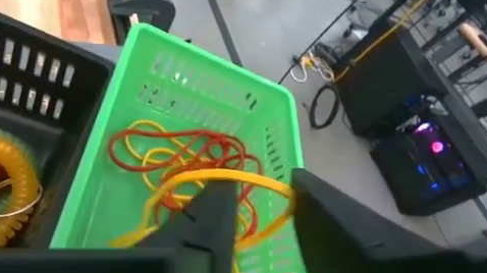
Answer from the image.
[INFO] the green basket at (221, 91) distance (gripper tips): 4.9 in
